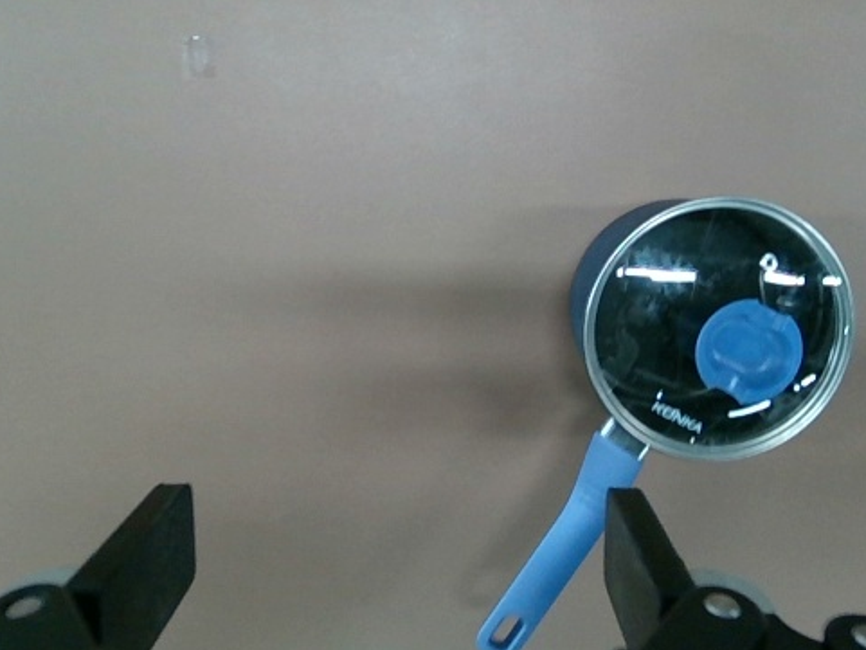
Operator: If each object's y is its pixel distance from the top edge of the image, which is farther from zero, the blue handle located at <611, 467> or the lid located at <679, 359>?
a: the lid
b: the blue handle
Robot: b
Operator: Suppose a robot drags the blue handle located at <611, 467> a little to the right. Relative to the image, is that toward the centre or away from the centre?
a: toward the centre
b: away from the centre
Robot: b
